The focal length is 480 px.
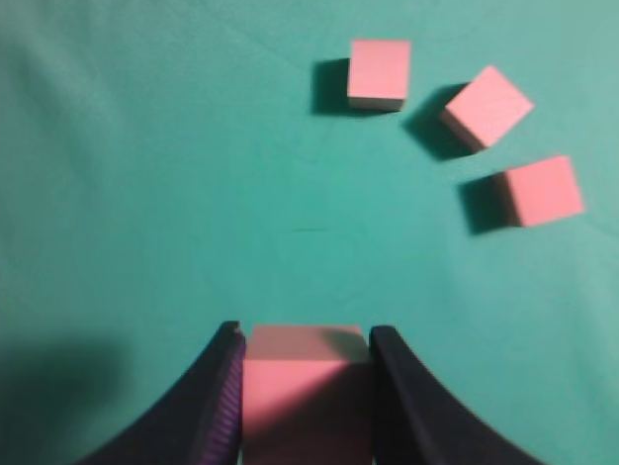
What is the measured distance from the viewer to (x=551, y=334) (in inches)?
11.06

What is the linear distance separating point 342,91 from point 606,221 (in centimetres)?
16.6

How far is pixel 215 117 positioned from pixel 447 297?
0.174m

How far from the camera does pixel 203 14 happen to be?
0.960ft

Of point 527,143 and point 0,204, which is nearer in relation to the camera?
point 527,143

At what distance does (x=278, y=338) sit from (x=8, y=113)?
0.281 m

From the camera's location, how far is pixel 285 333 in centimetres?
12.9

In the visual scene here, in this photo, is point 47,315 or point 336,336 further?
point 47,315

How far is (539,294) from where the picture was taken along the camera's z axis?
279 millimetres

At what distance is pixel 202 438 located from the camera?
0.077 m

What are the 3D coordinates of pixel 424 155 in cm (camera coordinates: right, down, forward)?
(6.7, -4.5, 28.1)

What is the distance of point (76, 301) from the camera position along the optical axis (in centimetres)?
30.4

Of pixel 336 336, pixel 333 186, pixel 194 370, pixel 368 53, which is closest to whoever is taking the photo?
pixel 194 370

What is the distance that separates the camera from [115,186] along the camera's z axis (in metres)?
0.300

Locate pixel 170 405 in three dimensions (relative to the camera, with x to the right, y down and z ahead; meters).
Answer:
(-0.023, 0.029, 0.082)

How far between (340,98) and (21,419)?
28.3 cm

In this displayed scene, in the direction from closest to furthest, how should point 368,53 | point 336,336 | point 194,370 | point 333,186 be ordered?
point 194,370 → point 336,336 → point 368,53 → point 333,186

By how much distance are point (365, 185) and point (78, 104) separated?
0.610ft

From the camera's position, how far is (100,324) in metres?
0.303

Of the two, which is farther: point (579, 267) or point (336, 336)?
point (579, 267)

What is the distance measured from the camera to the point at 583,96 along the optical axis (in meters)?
0.272

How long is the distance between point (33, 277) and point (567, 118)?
331mm

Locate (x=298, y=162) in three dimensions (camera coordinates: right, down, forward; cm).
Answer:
(-0.7, -4.2, 28.8)
